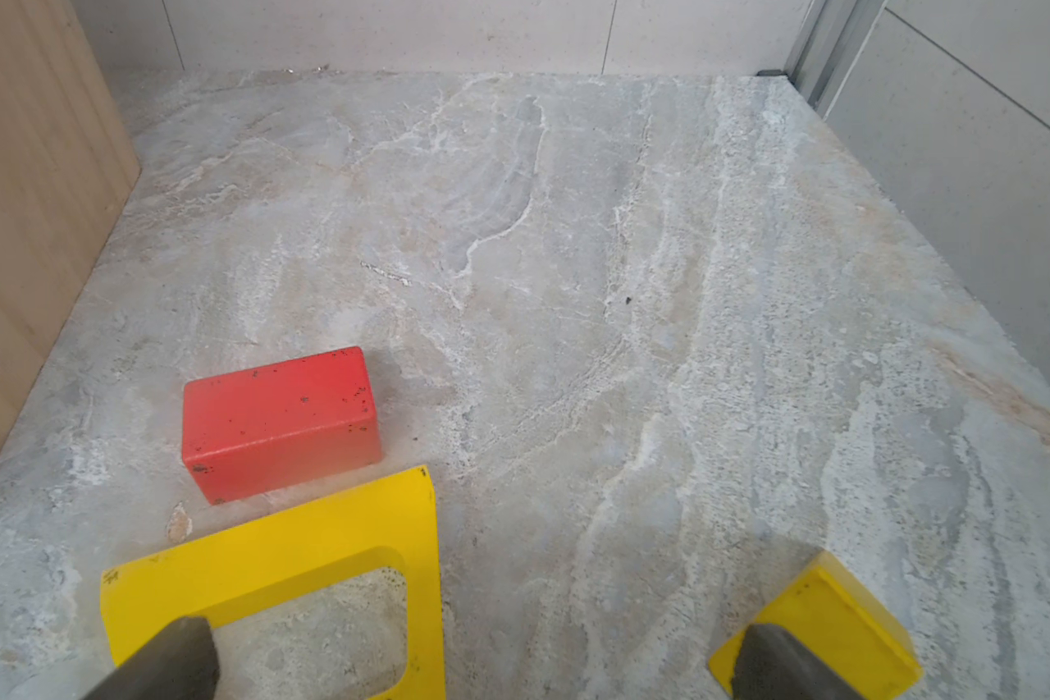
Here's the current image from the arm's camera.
Prompt: Would 'it's to the right of the small yellow block at (833,614)' be a correct hint for locating the red block at (280,426) in this photo?
A) no B) yes
Response: A) no

Prompt: Which direction, right or left as seen in the image, should the red block at (280,426) be nudged to get it farther from the small yellow block at (833,614)?
A) right B) left
Response: B) left

